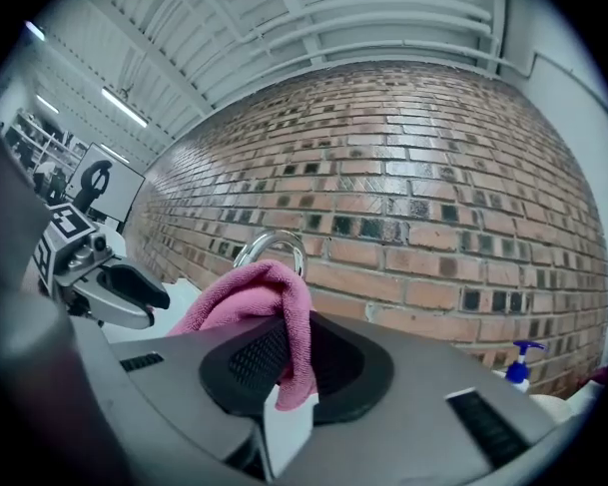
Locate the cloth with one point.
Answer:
[253, 292]

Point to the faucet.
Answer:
(269, 237)

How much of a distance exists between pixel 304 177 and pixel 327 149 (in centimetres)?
13.1

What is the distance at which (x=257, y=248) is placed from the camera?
0.175 meters

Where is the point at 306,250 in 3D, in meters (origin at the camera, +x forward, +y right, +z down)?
(0.365, 0.007, 0.020)

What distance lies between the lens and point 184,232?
2.024 feet

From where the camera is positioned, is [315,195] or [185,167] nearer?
[315,195]

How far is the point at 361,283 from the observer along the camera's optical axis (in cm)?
30.0

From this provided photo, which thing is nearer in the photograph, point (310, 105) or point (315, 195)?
point (315, 195)

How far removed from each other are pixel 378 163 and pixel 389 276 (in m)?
0.303

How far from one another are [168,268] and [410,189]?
3.333ft

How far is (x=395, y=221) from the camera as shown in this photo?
30.7cm

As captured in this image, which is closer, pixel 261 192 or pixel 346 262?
pixel 346 262

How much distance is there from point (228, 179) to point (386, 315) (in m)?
0.740

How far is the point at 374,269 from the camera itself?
29.8 centimetres

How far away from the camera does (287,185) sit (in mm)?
452

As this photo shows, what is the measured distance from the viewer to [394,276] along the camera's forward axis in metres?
0.279

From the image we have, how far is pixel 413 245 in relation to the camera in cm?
28.0

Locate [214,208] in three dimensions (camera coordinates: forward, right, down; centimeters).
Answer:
(56.6, -37.8, -14.5)
